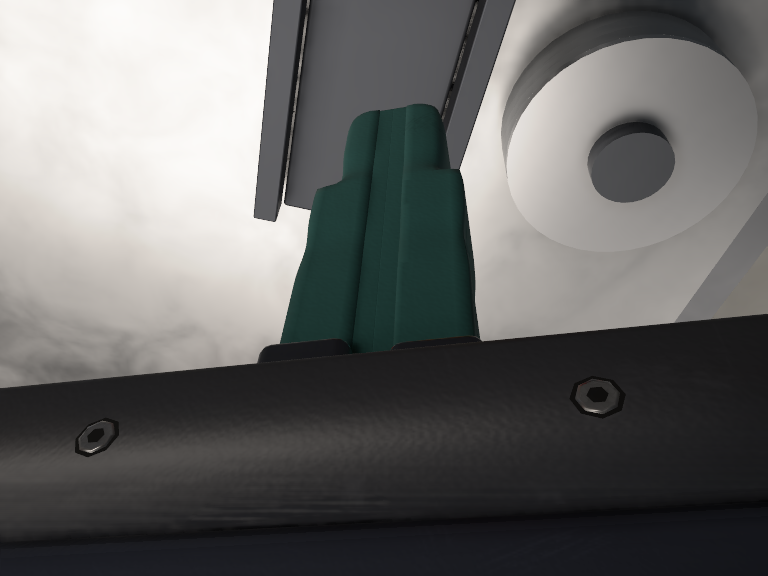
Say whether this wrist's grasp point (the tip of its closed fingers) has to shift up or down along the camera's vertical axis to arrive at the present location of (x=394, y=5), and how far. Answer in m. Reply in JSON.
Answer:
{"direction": "up", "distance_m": 0.089}

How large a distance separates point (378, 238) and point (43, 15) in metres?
0.277

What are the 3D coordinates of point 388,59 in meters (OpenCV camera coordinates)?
(0.002, -0.104, 0.295)

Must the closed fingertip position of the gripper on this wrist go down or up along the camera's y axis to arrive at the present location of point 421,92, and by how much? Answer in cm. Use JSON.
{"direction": "up", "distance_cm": 5.9}

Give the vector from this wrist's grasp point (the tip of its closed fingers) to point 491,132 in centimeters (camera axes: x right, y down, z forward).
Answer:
(5.0, -4.6, 18.0)

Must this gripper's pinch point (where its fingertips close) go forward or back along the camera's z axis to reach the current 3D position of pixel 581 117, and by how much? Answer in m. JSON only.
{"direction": "forward", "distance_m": 0.138}

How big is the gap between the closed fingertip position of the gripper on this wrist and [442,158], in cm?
2.4

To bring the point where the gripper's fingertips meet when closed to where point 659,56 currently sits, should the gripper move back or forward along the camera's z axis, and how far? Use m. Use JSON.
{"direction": "forward", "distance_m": 0.118}

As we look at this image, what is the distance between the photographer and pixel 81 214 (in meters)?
0.377

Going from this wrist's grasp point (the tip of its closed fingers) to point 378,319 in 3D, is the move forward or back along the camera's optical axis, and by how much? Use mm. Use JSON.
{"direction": "back", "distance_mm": 57}

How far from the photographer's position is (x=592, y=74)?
274 millimetres

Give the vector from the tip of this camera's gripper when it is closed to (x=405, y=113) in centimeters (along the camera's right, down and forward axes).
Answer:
(0.1, -0.5, -1.0)

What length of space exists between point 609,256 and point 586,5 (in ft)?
0.478

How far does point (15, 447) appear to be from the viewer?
6.9 centimetres

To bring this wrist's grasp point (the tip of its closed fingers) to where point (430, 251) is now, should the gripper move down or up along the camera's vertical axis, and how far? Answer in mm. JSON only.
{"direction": "down", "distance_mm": 27}

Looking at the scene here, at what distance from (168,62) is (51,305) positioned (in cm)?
20.2

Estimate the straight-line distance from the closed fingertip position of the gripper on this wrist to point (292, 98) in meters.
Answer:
0.166

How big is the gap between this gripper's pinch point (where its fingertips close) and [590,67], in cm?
16.0

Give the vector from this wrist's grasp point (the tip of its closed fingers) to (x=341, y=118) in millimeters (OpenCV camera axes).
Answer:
(-25, -50, 166)

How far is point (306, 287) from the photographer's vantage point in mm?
100
